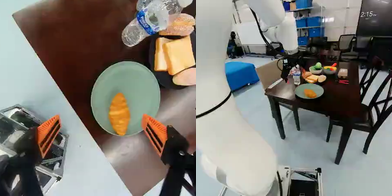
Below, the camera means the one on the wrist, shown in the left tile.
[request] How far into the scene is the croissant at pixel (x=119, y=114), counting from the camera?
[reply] 32.6 cm
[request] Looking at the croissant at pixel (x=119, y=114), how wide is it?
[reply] 6.8 cm
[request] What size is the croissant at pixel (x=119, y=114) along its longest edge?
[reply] 14.0 cm
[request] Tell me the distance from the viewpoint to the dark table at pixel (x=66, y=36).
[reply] 31.2 cm
